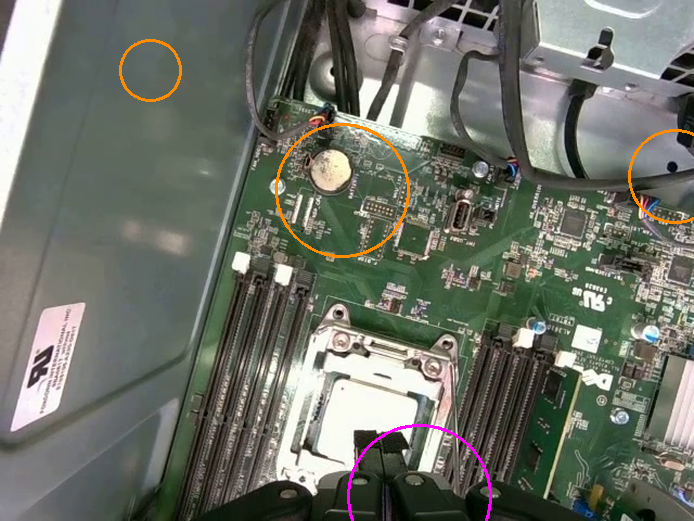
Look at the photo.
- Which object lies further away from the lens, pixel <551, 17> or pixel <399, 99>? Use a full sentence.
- Measured from the camera, the farther of pixel <551, 17> and pixel <399, 99> is pixel <399, 99>.
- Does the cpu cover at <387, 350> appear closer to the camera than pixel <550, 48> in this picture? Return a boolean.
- false
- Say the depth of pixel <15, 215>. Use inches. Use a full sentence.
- The z-distance from the camera to pixel <15, 215> is 2.8 inches.
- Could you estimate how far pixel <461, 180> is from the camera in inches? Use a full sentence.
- The camera sees pixel <461, 180> at a depth of 8.4 inches.
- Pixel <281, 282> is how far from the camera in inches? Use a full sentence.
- From the lens, pixel <281, 282> is about 7.8 inches away.
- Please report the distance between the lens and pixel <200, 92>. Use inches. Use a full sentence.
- The estimated depth of pixel <200, 92> from the camera is 5.7 inches.
